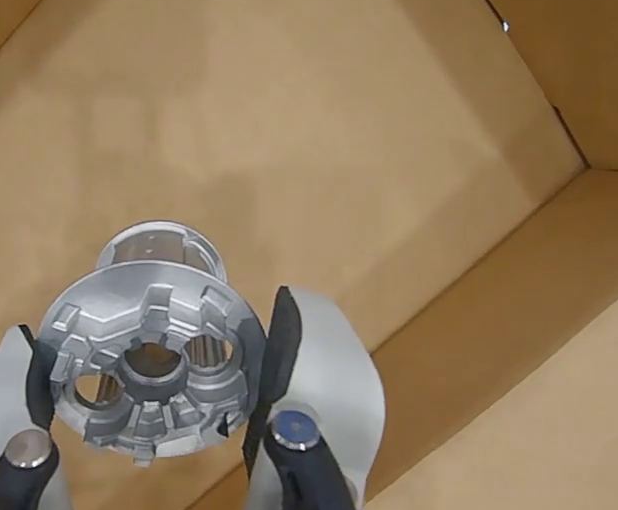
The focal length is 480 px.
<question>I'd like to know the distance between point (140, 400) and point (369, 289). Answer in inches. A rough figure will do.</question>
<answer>~6 in</answer>
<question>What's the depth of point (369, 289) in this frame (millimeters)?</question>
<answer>~229 mm</answer>
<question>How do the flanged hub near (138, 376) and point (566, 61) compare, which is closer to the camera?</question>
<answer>the flanged hub near (138, 376)</answer>
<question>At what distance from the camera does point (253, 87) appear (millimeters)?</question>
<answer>~201 mm</answer>
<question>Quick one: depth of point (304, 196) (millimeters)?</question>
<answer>~213 mm</answer>
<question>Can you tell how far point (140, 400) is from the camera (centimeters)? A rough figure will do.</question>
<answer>~11 cm</answer>
